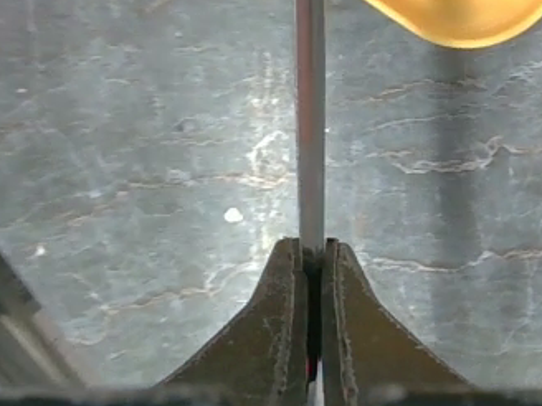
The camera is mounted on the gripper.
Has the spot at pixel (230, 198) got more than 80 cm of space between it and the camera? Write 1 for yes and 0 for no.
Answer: 0
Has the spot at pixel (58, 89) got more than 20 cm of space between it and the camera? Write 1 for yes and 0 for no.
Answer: 1
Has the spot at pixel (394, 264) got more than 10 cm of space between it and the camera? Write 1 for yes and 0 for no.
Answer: 1
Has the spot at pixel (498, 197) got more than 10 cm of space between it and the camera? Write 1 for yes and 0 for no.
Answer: 1
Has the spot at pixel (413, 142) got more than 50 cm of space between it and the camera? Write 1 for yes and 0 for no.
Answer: 0
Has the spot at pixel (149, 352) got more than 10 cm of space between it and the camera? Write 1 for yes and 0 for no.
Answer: 1
